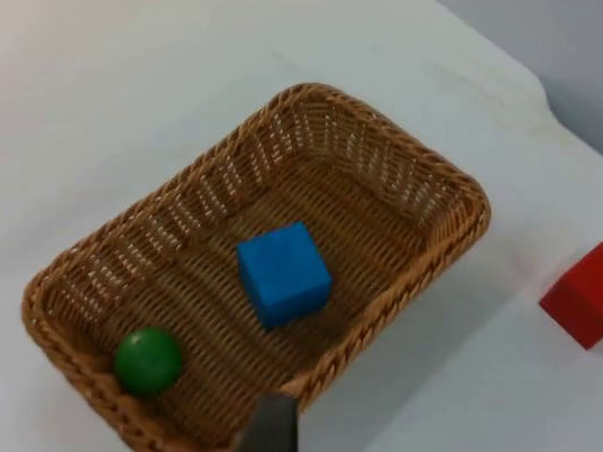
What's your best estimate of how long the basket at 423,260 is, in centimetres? Roughly 29.7 centimetres at its longest.
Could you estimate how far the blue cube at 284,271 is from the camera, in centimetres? I'd estimate 48.1 centimetres.
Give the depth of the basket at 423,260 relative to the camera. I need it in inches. Roughly 18.7 inches from the viewpoint.
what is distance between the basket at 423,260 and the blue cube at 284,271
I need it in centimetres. They're about 9.7 centimetres apart.
